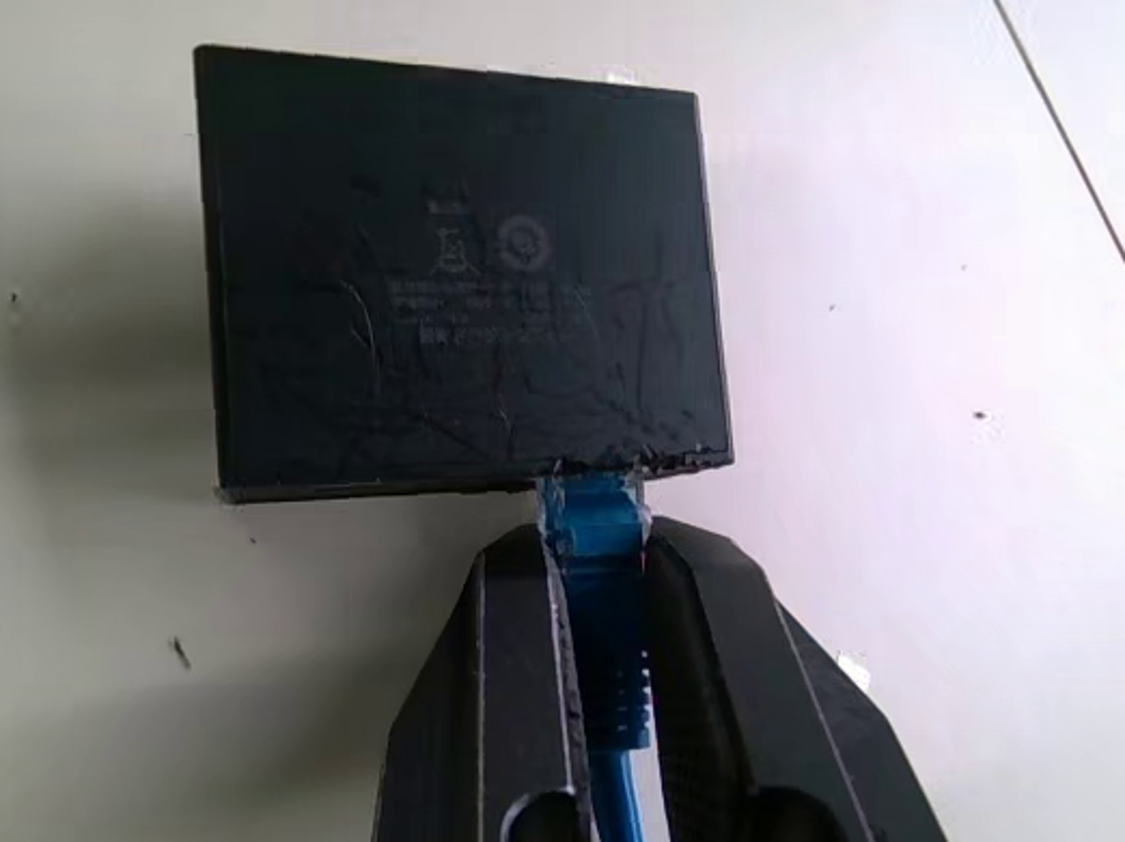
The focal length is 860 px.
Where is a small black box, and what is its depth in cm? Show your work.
Pixel: (466, 296)
Edges: (210, 275), (709, 251)
Apparent size = √((709 − 210)² + (275 − 251)²) = 500 px
True size ≈ 5.4 cm
Depth = focal length × true size ÷ apparent size = 860 × 5.4 ÷ 500 = 9.3 cm
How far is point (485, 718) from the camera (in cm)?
6.4
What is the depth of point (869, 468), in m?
0.129
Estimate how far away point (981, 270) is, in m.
0.149
